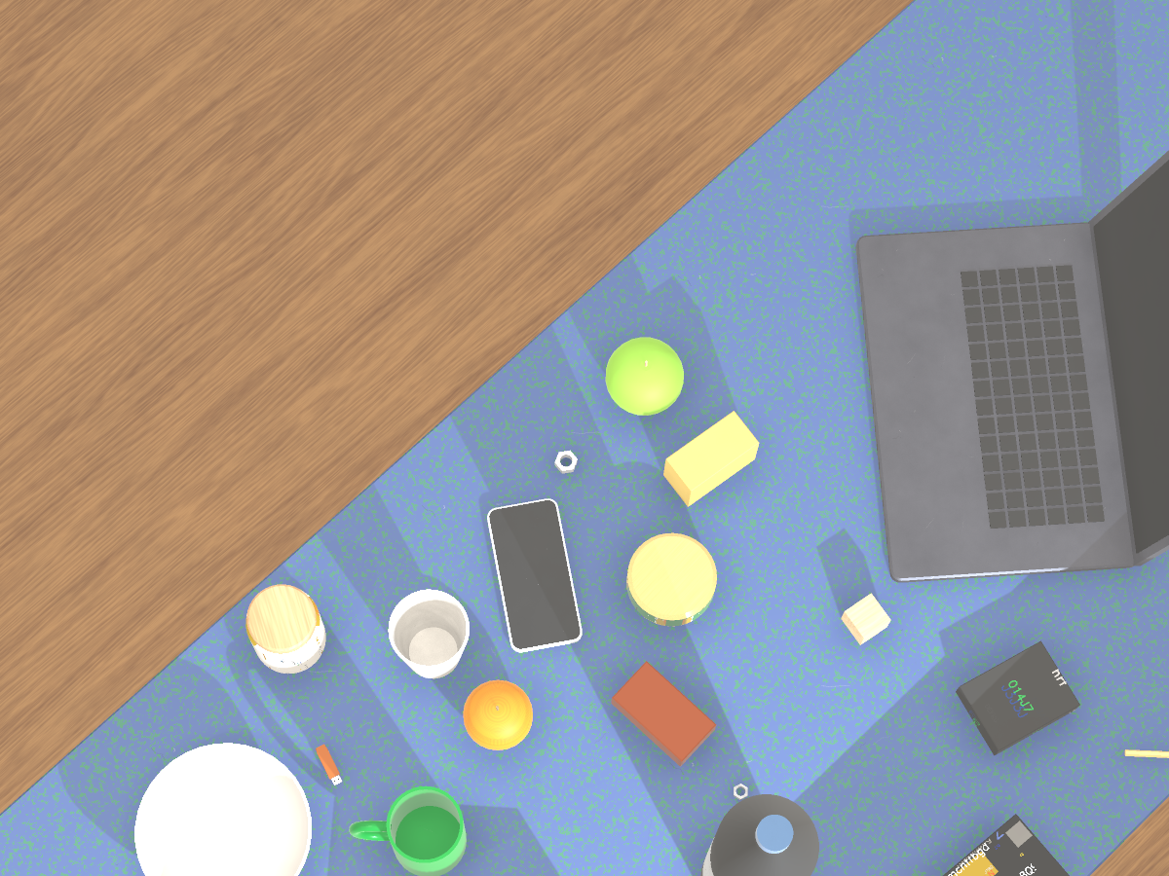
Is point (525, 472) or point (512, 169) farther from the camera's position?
point (512, 169)

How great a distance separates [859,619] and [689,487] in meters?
0.20

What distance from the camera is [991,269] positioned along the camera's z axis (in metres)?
2.67

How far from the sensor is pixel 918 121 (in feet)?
8.93

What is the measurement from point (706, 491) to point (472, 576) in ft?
0.79

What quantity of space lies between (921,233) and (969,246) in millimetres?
50

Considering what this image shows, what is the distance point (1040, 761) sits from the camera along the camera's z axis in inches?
99.96

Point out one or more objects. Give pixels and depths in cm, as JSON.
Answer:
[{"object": "can", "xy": [671, 579], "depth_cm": 254.8}]

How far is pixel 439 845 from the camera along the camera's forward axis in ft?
8.22

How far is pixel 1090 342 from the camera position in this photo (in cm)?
264.5

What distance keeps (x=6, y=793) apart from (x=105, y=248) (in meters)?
0.71

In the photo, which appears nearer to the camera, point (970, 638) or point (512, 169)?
point (970, 638)

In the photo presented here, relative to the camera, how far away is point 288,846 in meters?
2.49

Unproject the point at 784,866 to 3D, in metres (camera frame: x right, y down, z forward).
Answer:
(0.167, 0.357, 2.240)

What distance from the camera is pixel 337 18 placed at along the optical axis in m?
3.57

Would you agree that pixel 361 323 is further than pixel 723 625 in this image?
Yes

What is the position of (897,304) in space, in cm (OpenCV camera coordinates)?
(30.9, -13.2, 265.4)

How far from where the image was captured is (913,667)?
256.3 centimetres
